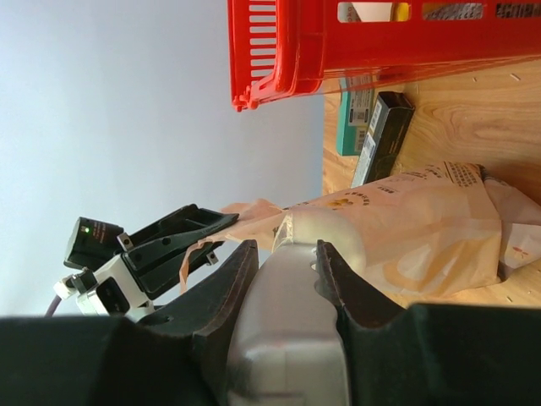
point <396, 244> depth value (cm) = 26.8
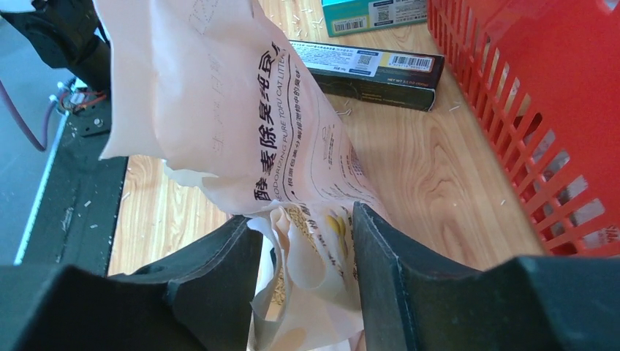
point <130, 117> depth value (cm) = 8.1
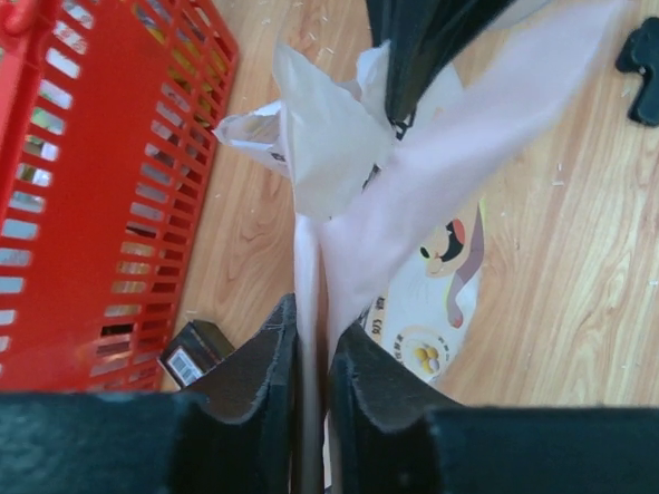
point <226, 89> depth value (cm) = 44.5
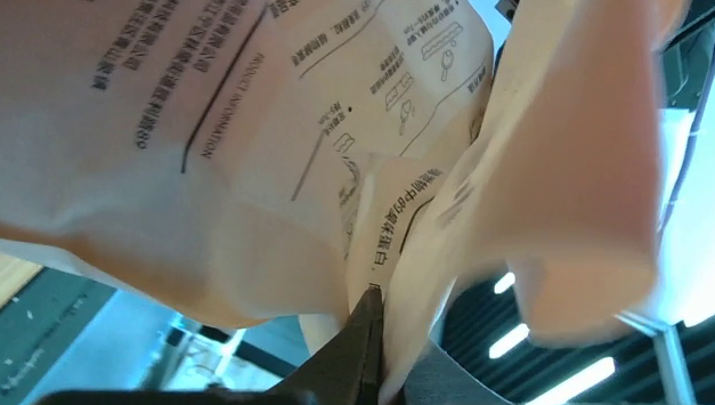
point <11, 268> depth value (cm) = 24.3
